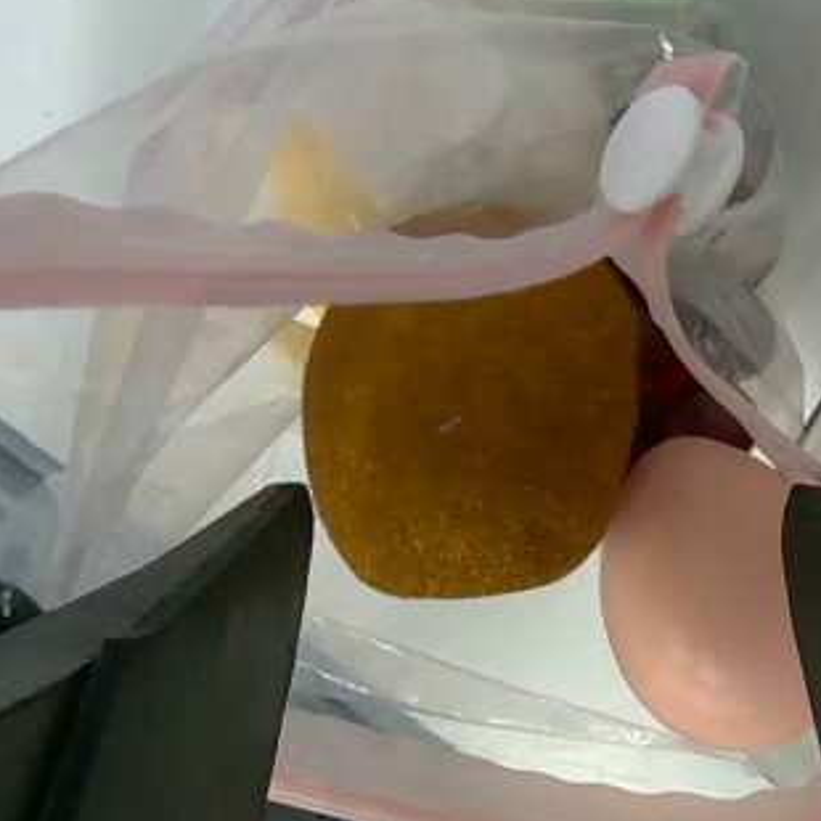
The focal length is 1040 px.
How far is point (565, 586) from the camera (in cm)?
38.4
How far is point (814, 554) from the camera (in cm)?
13.1
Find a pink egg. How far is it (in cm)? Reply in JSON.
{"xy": [695, 586], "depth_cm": 17.9}
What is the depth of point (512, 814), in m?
0.193
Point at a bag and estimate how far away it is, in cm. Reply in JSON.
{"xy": [64, 255], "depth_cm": 10.2}
